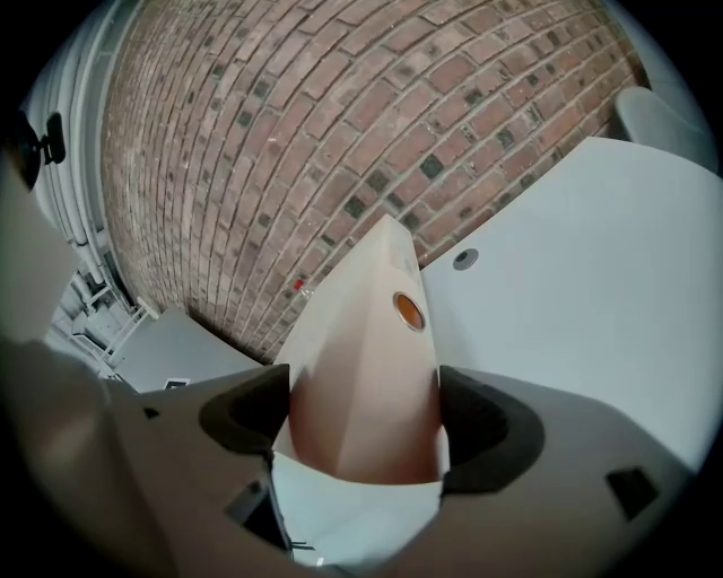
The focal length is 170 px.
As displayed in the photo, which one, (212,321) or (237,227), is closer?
(237,227)

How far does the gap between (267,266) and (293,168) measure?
1.025 feet

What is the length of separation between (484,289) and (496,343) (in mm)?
100

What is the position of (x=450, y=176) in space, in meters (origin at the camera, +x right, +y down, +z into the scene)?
(0.188, -0.230, 0.301)

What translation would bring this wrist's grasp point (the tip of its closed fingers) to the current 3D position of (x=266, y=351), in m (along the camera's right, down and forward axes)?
(-0.553, 0.337, 0.785)

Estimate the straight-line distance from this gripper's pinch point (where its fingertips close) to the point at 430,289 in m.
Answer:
0.321

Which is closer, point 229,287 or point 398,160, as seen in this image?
point 398,160

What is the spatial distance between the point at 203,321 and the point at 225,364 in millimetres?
341

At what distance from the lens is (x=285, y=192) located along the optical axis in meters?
0.364

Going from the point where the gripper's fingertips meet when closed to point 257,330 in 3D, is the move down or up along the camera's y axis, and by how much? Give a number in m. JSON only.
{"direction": "down", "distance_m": 0.171}

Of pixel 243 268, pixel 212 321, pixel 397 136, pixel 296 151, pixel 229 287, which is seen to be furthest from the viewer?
pixel 212 321

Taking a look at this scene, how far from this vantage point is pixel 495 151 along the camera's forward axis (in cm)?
24.7

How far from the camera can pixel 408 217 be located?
0.370 m

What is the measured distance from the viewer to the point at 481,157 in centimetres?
26.2

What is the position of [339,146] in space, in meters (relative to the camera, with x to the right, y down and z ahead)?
(-0.045, -0.288, 0.294)

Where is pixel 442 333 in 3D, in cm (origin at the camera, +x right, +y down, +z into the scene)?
(15.3, 9.1, 29.9)

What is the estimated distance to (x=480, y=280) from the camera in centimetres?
27.9

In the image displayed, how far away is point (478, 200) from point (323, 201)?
356mm

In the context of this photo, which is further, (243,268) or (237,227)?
(243,268)

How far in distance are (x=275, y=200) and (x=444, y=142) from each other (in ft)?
1.334

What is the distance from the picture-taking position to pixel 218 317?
0.766m

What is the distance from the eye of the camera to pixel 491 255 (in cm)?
28.1

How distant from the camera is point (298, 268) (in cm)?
49.8

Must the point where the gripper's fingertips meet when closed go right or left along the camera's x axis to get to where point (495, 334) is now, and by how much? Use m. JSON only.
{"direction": "right", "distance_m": 0.212}

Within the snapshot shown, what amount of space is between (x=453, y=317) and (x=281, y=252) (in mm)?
470

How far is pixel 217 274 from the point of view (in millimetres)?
565

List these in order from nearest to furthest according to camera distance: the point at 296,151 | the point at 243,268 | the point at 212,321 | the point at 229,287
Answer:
the point at 296,151, the point at 243,268, the point at 229,287, the point at 212,321
